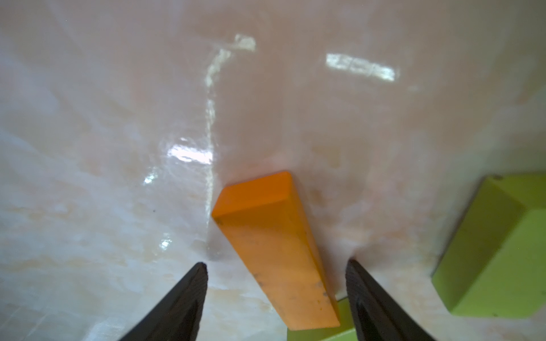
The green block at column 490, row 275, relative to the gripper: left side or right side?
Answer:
Pretty sure it's right.
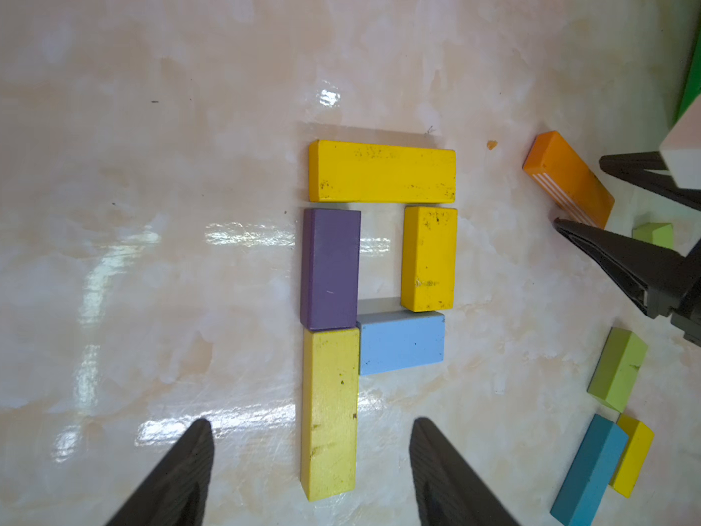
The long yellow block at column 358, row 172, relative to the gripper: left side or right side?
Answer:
Pretty sure it's right.
